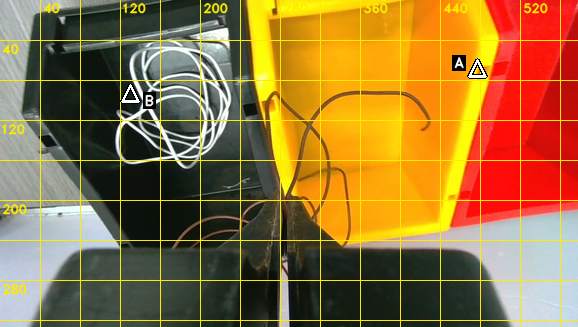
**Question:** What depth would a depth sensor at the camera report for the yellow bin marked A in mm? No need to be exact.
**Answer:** 152

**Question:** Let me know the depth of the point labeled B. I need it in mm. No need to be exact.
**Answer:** 218

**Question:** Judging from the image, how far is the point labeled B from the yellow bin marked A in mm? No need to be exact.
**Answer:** 225

